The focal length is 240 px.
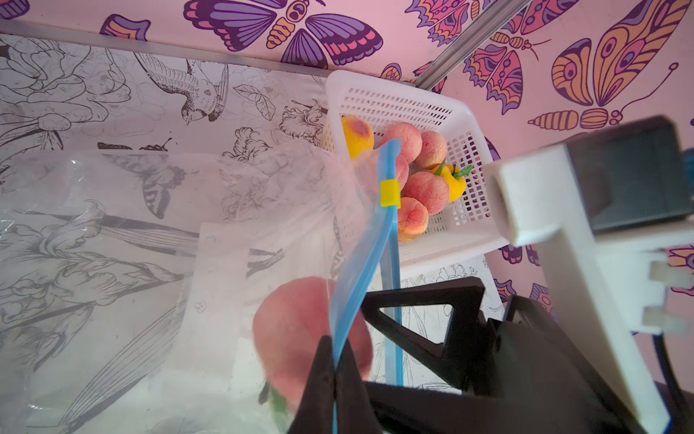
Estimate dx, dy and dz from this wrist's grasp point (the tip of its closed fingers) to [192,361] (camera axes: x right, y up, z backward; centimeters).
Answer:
(-14.8, -9.3, -15.5)

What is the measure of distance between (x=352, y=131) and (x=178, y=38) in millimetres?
273

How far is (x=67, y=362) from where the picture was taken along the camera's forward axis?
0.21 m

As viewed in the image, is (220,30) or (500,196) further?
(220,30)

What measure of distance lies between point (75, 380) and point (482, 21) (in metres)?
0.79

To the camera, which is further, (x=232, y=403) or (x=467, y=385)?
(x=232, y=403)

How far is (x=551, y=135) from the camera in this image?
462mm

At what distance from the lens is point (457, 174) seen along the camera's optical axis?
1.483 feet

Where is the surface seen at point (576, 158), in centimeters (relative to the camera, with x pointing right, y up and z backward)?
(7.5, 1.6, -7.5)

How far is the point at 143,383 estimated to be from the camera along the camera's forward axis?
0.749ft

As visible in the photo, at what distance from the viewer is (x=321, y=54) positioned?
45.7 centimetres

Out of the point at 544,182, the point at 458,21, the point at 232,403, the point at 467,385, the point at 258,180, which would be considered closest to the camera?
the point at 544,182

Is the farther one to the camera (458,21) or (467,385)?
(458,21)

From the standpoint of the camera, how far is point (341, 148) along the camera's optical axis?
11.49 inches

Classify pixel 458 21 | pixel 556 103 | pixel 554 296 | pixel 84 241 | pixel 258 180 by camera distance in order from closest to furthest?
pixel 554 296, pixel 84 241, pixel 258 180, pixel 556 103, pixel 458 21

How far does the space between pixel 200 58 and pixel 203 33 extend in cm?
3.5

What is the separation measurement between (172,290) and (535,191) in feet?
1.01

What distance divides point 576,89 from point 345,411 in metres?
0.61

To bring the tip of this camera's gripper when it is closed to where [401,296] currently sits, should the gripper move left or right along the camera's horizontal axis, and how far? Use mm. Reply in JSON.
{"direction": "right", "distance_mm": 43}

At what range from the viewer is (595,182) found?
2.92 inches

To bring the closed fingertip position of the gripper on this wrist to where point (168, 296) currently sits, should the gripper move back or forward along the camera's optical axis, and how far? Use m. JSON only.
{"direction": "forward", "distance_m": 0.159}

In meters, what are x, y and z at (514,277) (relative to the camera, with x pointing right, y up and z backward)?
(0.411, -0.141, -0.556)

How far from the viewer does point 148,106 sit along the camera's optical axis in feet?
0.96

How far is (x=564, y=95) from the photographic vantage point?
0.44 metres

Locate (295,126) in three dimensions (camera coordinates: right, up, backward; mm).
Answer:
(-65, 130, -393)

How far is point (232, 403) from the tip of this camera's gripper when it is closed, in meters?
0.24

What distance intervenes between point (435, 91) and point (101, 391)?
2.540 ft
